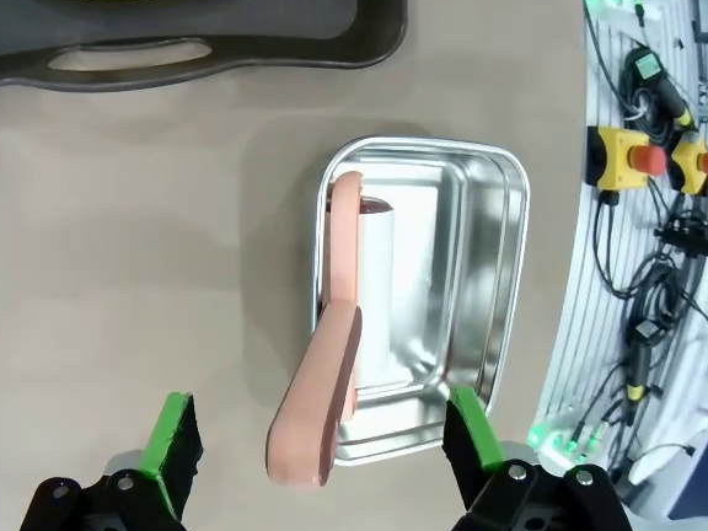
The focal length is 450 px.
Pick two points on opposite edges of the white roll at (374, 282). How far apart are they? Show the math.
Actual size ≈ 10.5 cm
Edge pixels: (372, 385), (377, 200)
Size in the image = √((377 − 372)² + (385 − 200)²) = 185 px
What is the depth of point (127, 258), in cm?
23.5
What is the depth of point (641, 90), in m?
0.467
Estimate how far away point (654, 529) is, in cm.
39.7
